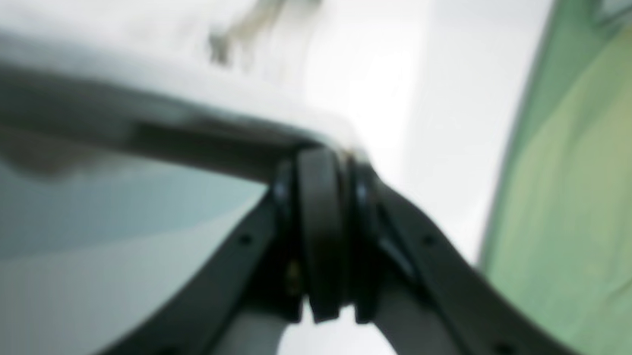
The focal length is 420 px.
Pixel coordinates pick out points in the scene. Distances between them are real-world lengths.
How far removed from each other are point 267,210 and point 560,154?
13.42 inches

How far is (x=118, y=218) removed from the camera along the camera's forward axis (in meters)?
0.253

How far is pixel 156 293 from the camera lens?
250 millimetres

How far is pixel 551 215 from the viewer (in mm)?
339

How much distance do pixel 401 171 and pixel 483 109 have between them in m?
0.094

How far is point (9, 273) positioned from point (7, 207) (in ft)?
0.119

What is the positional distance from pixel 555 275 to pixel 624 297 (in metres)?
0.083

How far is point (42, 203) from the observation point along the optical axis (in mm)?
243

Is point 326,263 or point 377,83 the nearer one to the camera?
point 326,263

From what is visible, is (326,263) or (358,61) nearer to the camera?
(326,263)

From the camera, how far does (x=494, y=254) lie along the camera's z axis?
317 millimetres

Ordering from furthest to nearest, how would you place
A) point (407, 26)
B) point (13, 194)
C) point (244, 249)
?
1. point (407, 26)
2. point (13, 194)
3. point (244, 249)

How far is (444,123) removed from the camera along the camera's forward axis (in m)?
0.325

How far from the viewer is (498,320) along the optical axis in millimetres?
61

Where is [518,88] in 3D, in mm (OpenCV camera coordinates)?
(173, -76, 351)

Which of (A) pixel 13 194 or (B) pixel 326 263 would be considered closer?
(B) pixel 326 263

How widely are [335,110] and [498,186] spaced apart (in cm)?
14.8

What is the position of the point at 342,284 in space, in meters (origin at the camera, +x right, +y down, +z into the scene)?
(0.006, 0.025, 0.096)

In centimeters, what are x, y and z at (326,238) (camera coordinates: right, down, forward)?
(0.2, 1.4, 9.3)

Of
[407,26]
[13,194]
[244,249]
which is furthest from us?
[407,26]

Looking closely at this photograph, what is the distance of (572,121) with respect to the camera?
362 millimetres

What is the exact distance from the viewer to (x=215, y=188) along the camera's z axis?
0.270 metres

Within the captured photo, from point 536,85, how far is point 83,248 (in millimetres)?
364
